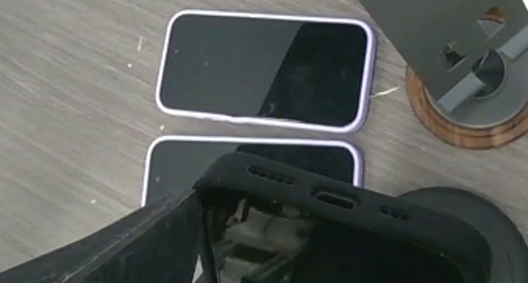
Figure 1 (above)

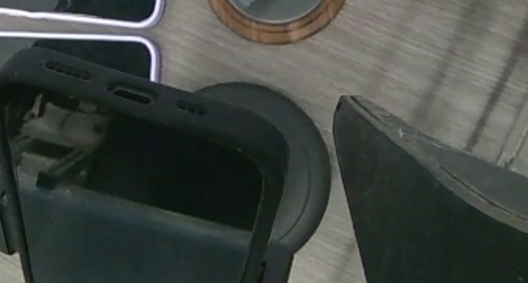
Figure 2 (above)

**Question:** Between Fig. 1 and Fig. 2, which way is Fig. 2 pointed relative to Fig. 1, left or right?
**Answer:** Right.

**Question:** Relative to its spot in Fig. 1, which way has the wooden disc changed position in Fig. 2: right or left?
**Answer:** Left.

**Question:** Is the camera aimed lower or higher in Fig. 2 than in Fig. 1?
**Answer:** Lower.

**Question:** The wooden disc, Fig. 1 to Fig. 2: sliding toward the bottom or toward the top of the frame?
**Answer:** Toward the top.

